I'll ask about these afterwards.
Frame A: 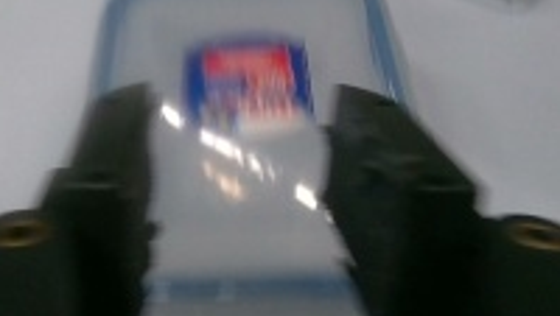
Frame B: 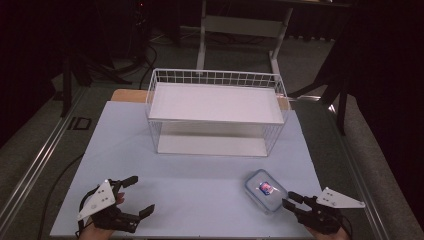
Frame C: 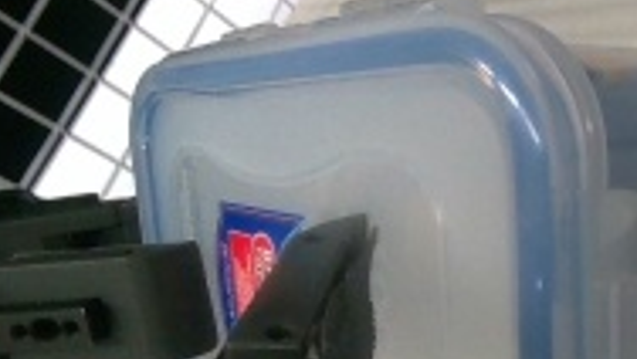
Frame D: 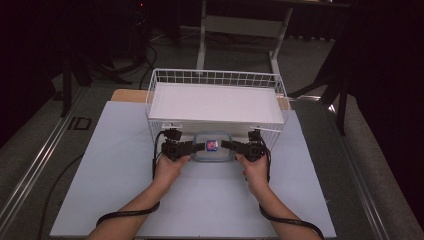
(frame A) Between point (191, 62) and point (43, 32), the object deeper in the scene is point (43, 32).
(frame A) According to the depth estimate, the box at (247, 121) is 169 millimeters from the camera.
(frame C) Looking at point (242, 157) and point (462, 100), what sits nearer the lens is point (462, 100).
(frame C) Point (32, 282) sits 155 millimeters from the camera.
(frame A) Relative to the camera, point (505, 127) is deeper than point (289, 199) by 85 millimeters.
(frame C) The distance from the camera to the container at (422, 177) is 92 millimeters.
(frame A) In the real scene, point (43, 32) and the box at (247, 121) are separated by 147 millimeters, point to point.
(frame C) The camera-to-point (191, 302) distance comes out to 155 millimeters.
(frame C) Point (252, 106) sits 146 millimeters from the camera.
